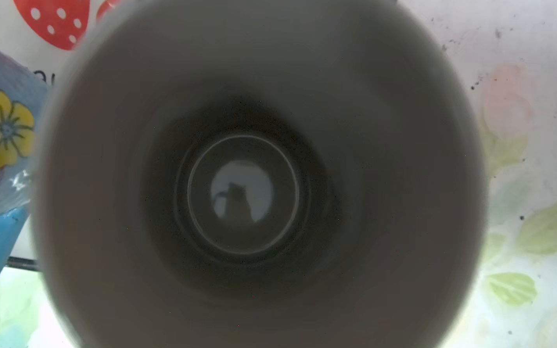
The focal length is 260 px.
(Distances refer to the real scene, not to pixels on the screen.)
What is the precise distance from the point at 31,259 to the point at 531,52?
0.34 meters

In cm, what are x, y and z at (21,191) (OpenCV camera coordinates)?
(-10.7, 0.7, 9.7)

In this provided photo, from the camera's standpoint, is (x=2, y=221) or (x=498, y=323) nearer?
(x=2, y=221)

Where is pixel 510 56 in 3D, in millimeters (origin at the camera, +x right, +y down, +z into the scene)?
(144, -69, 187)

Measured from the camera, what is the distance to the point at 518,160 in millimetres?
194

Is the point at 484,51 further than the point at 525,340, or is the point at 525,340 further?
the point at 525,340

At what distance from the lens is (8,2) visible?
136 millimetres

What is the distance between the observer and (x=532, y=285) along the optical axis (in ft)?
0.67

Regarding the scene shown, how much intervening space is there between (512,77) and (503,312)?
148mm

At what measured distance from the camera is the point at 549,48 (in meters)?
0.19

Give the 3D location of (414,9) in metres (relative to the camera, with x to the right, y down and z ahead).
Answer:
(0.082, -0.094, 0.176)

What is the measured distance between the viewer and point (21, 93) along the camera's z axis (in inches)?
3.50

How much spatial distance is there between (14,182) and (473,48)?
0.25 meters

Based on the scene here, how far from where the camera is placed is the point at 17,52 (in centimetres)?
13.9

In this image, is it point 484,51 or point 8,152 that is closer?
point 8,152

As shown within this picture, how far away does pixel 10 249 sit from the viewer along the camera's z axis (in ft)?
0.38

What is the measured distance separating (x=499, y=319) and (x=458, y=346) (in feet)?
0.11

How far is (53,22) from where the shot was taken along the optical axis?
14.1cm

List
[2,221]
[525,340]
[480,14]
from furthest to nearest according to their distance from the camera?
[525,340], [480,14], [2,221]

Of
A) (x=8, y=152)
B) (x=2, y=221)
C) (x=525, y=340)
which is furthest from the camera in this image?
(x=525, y=340)

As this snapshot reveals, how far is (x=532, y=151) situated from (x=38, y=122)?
0.916 ft

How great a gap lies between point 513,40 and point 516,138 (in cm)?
5.7

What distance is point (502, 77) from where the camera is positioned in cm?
18.8
